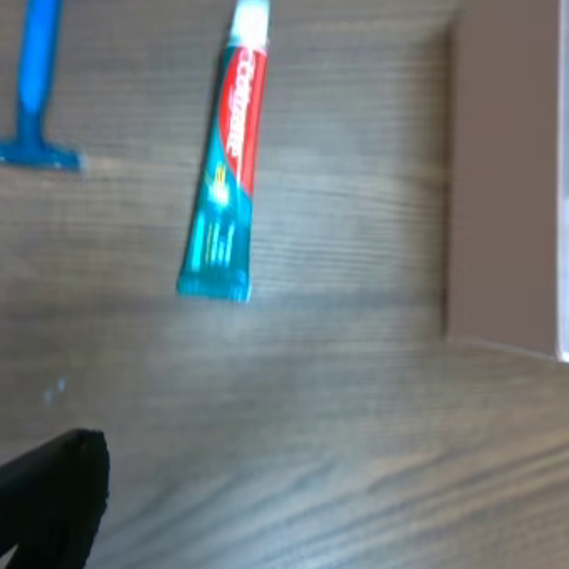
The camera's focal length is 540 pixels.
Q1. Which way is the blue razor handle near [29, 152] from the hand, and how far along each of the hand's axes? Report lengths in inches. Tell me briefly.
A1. The fingertips need to go 5.7 inches to the left, 0.6 inches up and 6.4 inches forward.

